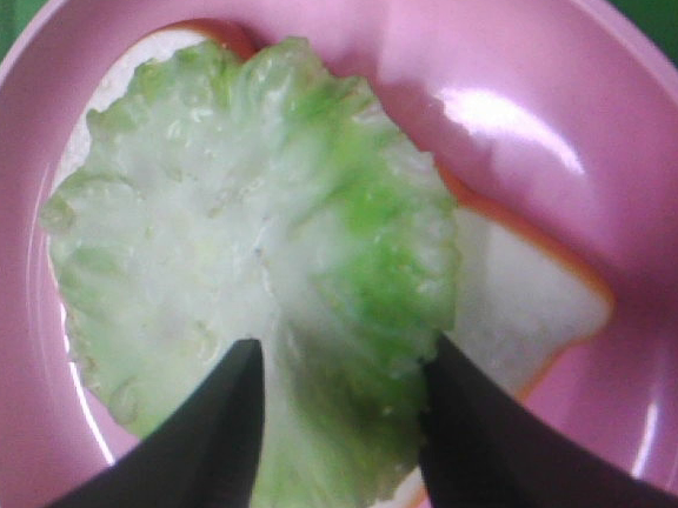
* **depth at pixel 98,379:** 15.9 centimeters
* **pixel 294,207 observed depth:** 12.5 centimeters
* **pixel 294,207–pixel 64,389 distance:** 11.5 centimeters
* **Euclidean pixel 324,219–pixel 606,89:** 6.0 centimeters
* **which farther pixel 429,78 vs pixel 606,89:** pixel 429,78
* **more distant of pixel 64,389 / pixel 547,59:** pixel 64,389
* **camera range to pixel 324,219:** 11.9 centimeters
